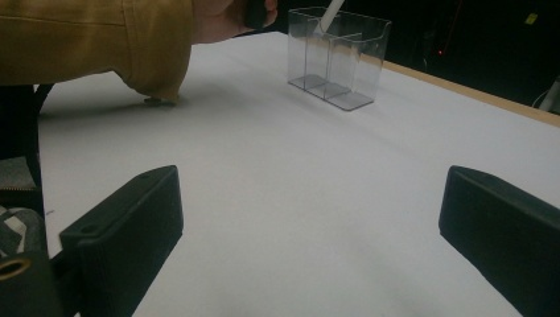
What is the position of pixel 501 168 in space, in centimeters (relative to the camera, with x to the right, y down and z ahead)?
(21.6, 1.0, 27.7)

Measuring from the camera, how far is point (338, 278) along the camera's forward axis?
17.7 centimetres

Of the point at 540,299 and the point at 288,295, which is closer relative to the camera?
the point at 540,299

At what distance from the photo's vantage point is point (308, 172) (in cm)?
26.3

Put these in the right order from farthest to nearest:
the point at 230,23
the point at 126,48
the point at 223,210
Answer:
the point at 230,23 → the point at 126,48 → the point at 223,210

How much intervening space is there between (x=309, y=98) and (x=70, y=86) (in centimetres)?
34.0

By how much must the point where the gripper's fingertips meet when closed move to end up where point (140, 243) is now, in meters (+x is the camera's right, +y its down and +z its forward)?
(-0.042, 0.014, -0.045)

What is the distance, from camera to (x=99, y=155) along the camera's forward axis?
0.276 meters

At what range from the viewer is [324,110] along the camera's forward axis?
371mm

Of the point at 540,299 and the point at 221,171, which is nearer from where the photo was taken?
the point at 540,299

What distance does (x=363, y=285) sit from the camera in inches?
6.81

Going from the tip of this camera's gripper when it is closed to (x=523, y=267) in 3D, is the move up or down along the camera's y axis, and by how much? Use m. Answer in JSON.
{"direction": "down", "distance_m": 0.019}

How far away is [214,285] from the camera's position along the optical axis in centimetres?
17.0

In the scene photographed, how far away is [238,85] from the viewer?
0.431 meters

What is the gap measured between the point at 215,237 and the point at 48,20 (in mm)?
272

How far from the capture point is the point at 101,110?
35.2 centimetres

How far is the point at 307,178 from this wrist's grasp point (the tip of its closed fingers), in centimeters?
14.5

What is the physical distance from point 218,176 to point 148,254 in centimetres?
18.4

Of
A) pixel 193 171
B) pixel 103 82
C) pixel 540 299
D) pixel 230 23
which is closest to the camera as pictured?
pixel 540 299

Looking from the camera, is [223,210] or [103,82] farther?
[103,82]

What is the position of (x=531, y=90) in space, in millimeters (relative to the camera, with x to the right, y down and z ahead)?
(1260, -339, 1425)

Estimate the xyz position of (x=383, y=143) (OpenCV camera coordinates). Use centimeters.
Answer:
(11.2, -1.6, 30.8)

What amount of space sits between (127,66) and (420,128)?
1.127 ft

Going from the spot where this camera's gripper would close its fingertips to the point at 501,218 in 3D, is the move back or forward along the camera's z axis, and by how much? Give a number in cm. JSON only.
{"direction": "back", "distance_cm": 4.2}

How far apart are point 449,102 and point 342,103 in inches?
6.26

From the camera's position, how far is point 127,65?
0.318 meters

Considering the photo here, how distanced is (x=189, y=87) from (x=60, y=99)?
164 mm
